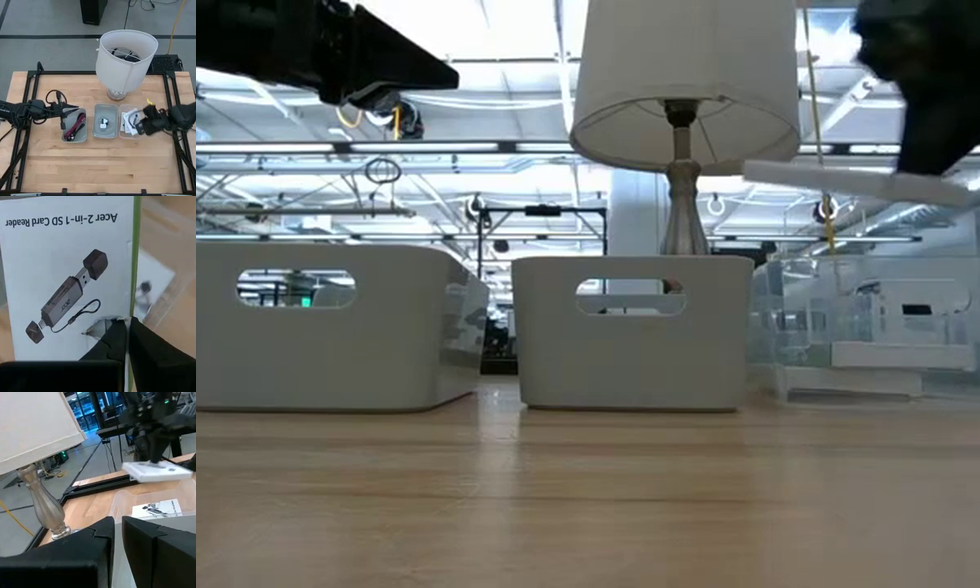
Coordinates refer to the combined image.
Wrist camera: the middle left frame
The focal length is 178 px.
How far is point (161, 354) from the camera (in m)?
0.062
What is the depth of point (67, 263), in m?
0.099
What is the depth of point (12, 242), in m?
0.101
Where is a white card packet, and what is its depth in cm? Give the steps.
Pixel: (64, 278)
Endpoints: (5, 278), (131, 278)
Size in the image = 131 − 5 = 126 px
Physical size ≈ 7.5 cm
Distance = focal length × physical size ÷ size in the image = 178 × 7.5 ÷ 126 = 10.6 cm
